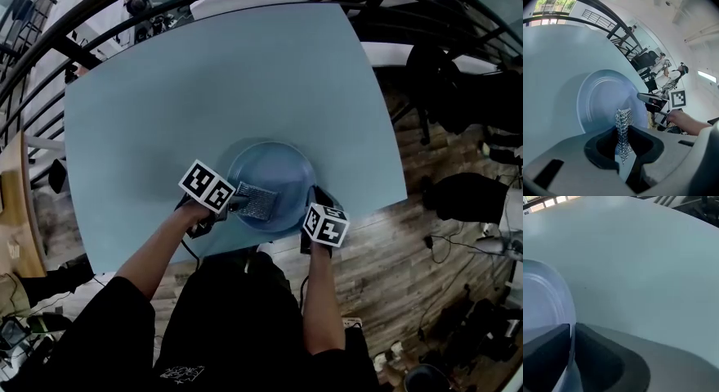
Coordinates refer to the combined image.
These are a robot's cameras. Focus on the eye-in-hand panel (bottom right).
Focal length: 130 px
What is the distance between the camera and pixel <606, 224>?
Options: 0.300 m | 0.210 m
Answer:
0.300 m
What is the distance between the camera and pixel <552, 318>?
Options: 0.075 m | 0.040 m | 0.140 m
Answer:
0.140 m
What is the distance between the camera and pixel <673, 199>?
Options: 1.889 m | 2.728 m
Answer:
2.728 m
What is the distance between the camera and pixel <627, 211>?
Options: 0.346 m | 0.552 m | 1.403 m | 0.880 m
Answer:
0.346 m
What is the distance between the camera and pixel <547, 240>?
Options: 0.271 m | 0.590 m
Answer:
0.271 m
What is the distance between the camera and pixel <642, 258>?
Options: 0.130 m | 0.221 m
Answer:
0.221 m
